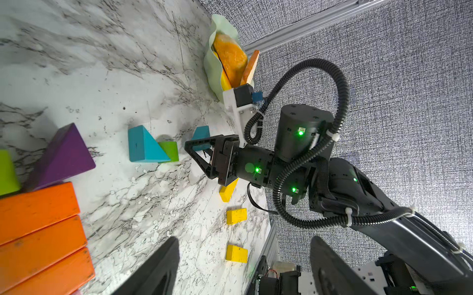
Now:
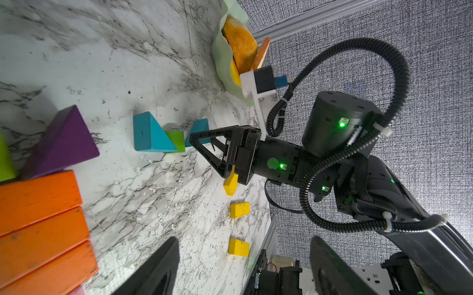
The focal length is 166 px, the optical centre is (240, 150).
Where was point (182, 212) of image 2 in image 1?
[178, 219]
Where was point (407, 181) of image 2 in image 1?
[402, 181]
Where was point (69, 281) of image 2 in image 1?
[67, 286]
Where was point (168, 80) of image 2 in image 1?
[161, 94]
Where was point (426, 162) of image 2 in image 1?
[419, 160]
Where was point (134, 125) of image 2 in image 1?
[129, 138]
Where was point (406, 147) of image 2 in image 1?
[398, 147]
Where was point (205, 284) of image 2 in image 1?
[203, 290]
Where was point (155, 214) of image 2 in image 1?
[150, 221]
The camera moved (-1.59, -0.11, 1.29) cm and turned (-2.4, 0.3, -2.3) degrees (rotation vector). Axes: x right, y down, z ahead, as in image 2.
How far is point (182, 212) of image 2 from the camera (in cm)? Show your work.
Match in image 1: (178, 219)
Lens distortion: small
With the camera's turn undone = (178, 219) rotated by (2.4, -0.3, 2.3) degrees = (175, 209)
Parallax in x = 175 - 182 = -7 px, too small to triangulate
Estimated depth ≈ 25.3 cm
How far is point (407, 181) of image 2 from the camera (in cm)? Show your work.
Match in image 1: (402, 181)
Lens distortion: small
With the camera's turn undone = (402, 181) rotated by (2.4, -0.3, 2.3) degrees = (398, 180)
Parallax in x = 398 - 407 = -9 px, too small to triangulate
Estimated depth ≈ 54.1 cm
